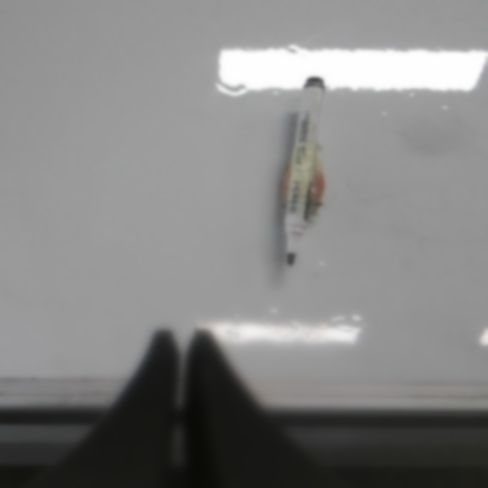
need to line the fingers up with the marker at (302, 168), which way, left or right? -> right
